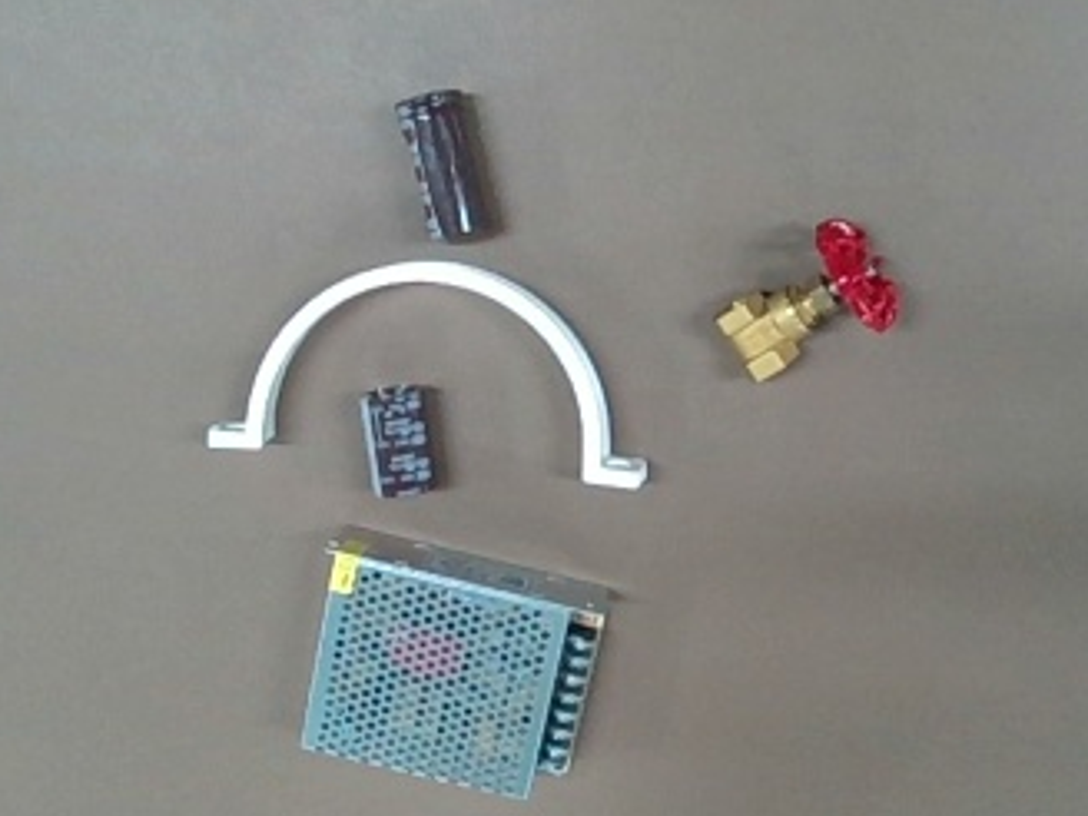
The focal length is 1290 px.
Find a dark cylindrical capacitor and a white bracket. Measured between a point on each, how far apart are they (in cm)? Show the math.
Dark cylindrical capacitor: pixel (436, 121), depth ≈ 54.6 cm
White bracket: pixel (608, 469), depth ≈ 57.3 cm
Gap across the image ≈ 16.6 cm
Depth gap = 57.3 − 54.6 = 2.7 cm
Total distance = √(gap across the image² + depth gap²) = √(16.6² + 2.7²) = 16.8 cm
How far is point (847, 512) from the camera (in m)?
0.593
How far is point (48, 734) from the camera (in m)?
0.646
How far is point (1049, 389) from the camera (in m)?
0.575
